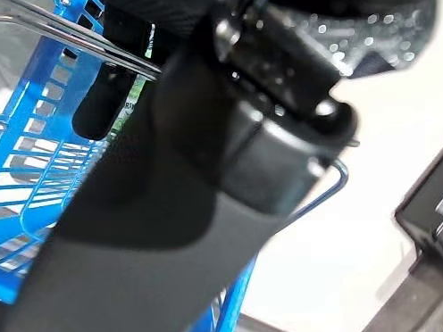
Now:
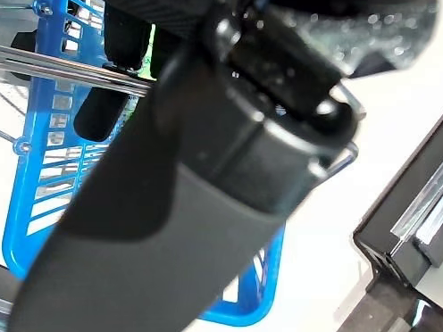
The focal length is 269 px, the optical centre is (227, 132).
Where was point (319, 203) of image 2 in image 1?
[358, 181]
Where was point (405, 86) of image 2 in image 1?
out of view
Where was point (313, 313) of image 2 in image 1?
[354, 293]
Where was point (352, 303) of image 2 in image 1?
[394, 284]
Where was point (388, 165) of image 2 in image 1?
[432, 141]
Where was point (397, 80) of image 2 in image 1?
[440, 49]
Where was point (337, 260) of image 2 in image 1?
[377, 239]
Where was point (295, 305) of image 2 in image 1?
[334, 284]
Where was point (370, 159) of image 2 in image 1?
[412, 134]
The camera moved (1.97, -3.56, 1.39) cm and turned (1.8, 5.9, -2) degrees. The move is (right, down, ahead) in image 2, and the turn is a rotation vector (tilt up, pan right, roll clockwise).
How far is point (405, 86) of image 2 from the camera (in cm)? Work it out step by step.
In image 1: out of view, so can't triangulate
Depth by eye ≈ 87.4 cm
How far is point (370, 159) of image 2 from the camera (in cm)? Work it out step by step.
In image 1: (412, 134)
Lens distortion: small
With the camera's turn undone = (412, 134) rotated by (-1.8, -5.9, 2) degrees = (374, 148)
Shift in y = 148 − 159 = -11 px
Pixels from centre = 148 − 132 = 16 px
Depth = (focal length × move down − pixels from centre × move ahead) ÷ shift = (269 × (-3.56) − 16 × 1.39) ÷ (-11) = (-957.64 − 22.24) ÷ (-11) = -979.88 ÷ (-11) = 89.1 cm
